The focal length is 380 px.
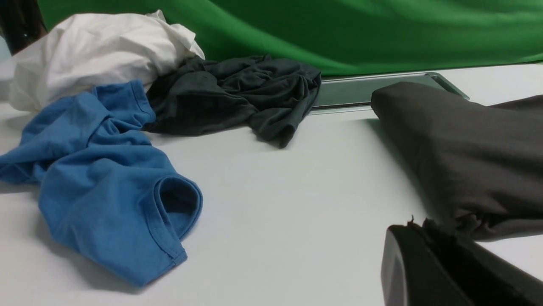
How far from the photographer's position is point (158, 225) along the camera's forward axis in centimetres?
34.4

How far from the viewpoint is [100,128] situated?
442mm

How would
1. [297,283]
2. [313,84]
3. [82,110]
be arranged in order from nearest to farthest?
[297,283], [82,110], [313,84]

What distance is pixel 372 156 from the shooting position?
0.451m

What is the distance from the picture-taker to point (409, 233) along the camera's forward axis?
0.108 metres

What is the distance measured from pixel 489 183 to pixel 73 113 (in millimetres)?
452

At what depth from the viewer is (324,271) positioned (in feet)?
1.027

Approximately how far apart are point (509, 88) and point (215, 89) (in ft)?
1.435

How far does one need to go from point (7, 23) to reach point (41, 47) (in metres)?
1.505

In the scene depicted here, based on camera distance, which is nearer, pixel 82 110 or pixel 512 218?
pixel 512 218

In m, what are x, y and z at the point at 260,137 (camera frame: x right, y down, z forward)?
(-0.017, -0.026, 0.509)

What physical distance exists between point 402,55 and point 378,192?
346 mm

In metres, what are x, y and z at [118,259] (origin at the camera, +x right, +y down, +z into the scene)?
(-0.123, 0.081, 0.307)

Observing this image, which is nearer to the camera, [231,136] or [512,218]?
[512,218]

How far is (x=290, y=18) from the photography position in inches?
24.26

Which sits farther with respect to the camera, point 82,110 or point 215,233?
point 82,110

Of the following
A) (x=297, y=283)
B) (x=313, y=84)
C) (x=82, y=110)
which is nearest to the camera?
(x=297, y=283)

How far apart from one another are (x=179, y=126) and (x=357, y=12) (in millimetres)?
332

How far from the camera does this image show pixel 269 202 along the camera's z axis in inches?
15.44

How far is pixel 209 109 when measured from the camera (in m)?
0.519

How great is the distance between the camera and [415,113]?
444mm

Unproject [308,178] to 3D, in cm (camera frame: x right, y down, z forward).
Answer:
(3.9, 2.3, 42.3)

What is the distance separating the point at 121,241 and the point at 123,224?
0.051 feet
